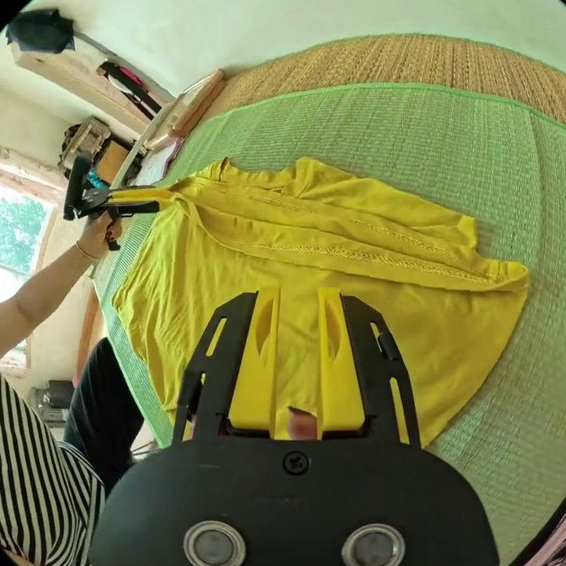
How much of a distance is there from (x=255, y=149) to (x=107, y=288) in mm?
656

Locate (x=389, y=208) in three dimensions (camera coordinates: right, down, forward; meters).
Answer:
(0.108, -0.078, 0.202)

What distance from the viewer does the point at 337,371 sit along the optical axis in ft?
0.235

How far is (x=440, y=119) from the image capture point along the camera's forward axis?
0.636ft

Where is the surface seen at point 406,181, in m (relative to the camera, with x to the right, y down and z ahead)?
(0.136, -0.116, 0.209)

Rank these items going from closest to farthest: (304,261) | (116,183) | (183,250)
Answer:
1. (304,261)
2. (183,250)
3. (116,183)

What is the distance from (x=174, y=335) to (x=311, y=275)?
0.246 metres

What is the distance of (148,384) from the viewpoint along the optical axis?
0.356m

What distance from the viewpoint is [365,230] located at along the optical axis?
0.682 ft

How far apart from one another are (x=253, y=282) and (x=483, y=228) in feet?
0.856

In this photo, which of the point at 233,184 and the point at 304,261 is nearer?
the point at 304,261

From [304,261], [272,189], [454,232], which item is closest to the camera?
[454,232]

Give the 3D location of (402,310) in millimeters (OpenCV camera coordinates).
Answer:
(102, 23, 170)

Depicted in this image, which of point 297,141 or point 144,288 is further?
point 144,288

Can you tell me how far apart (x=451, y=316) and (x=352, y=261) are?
105 mm

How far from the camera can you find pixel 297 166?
0.276m

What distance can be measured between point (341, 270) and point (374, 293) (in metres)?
0.040

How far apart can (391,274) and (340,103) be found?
0.314 metres

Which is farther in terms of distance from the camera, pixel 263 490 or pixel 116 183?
pixel 116 183

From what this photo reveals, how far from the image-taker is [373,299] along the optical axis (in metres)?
0.187

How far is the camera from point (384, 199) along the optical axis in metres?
0.206

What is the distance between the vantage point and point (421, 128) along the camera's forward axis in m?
0.208

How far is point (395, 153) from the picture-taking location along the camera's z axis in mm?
223
